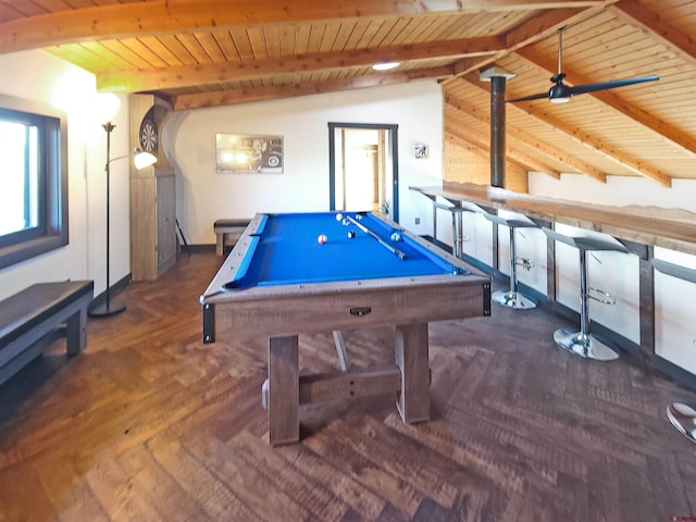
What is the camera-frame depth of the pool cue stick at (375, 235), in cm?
259.0
